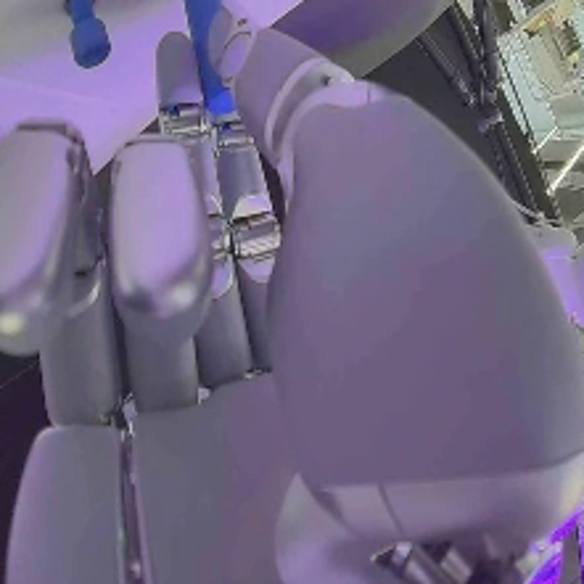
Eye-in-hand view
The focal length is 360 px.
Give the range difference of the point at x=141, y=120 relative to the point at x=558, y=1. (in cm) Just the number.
-178.1
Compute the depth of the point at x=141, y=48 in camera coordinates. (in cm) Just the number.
14.5
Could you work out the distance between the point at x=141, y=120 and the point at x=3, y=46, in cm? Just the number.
13.7
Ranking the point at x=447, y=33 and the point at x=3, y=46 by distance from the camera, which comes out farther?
point at x=447, y=33
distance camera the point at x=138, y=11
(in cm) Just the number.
12.0
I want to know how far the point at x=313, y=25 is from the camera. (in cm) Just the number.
24.8
